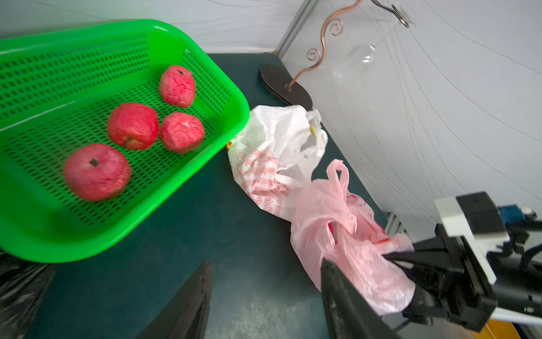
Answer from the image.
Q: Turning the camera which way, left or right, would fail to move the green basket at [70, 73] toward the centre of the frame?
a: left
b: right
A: b
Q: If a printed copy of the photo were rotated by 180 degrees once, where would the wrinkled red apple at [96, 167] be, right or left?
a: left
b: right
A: b
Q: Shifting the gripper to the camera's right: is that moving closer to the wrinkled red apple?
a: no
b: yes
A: a
